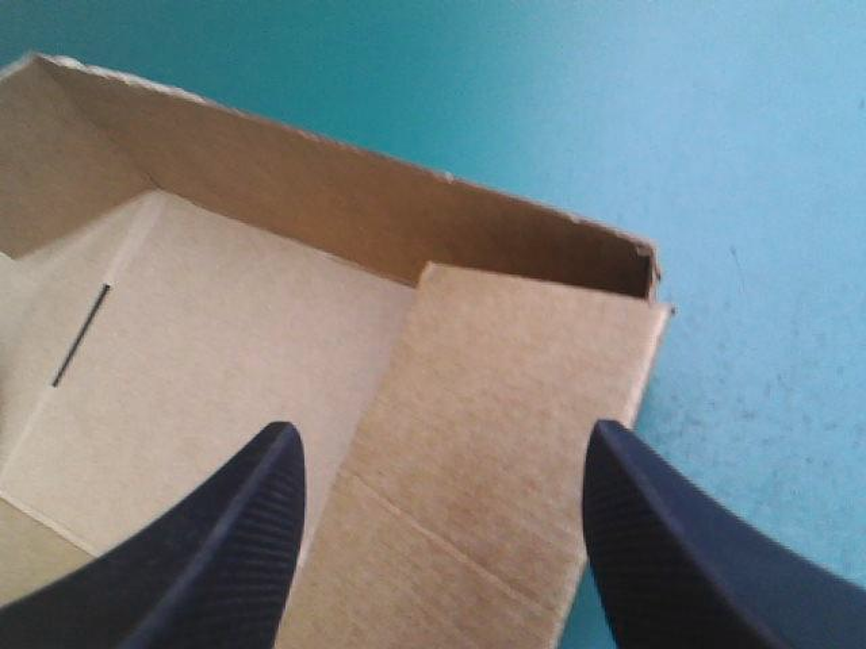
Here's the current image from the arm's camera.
Input: Where is the box at (232, 340) left-right relative to the gripper fingers, and how far? (in m) Answer in JSON. Use signs: + is right.
Output: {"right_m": -0.104}
Input: How much farther forward along the gripper's pointing direction is the box at (232, 340) than the fingertips? (in m) Answer in JSON.
Output: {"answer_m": 0.207}
